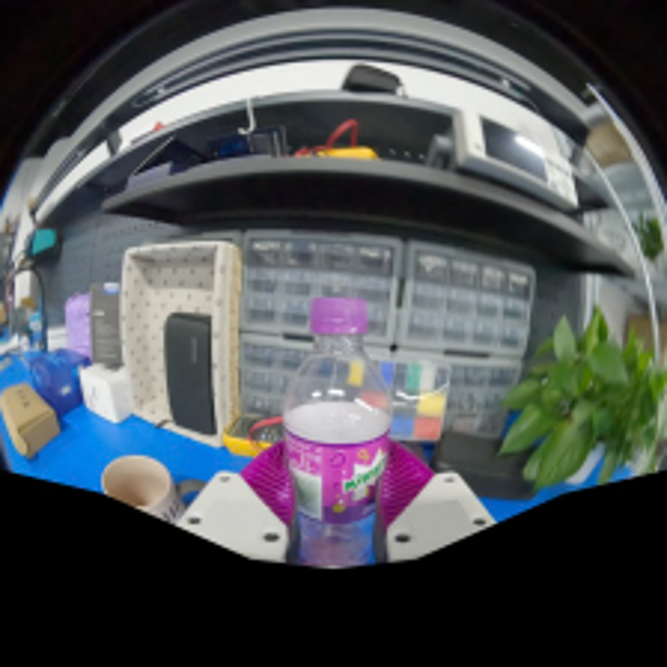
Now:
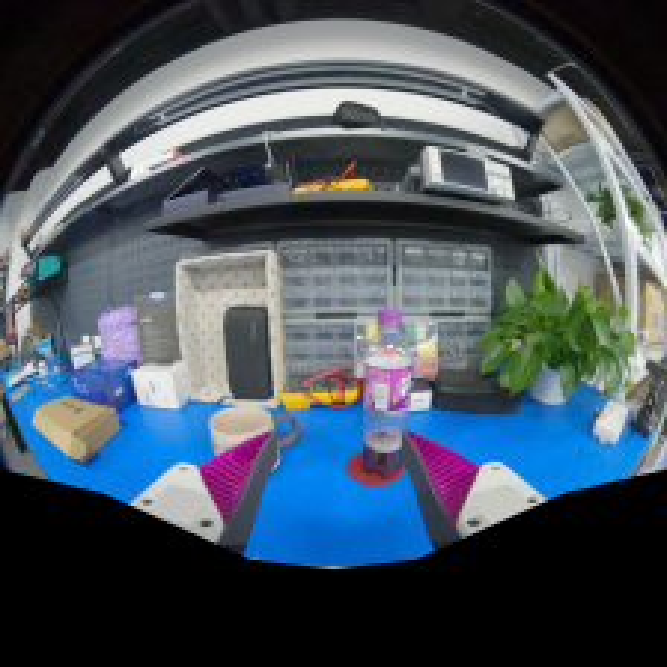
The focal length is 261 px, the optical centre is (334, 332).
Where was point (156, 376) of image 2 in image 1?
[97, 382]
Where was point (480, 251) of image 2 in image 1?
[522, 273]
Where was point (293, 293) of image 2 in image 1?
[258, 302]
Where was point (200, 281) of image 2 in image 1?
[155, 275]
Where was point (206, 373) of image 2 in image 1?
[156, 386]
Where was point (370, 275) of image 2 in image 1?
[366, 288]
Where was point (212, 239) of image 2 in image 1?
[187, 225]
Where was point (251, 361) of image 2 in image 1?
[191, 387]
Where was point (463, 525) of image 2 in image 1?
on the gripper
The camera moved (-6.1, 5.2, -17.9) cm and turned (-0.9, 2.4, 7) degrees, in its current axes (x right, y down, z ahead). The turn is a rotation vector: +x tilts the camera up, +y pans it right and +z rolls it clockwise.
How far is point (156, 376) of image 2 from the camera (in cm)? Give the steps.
In image 1: (97, 382)
Lens distortion: too large to triangulate
Depth by eye ≈ 51.0 cm
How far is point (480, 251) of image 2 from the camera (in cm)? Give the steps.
In image 1: (522, 273)
Lens distortion: too large to triangulate
Depth by eye ≈ 58.7 cm
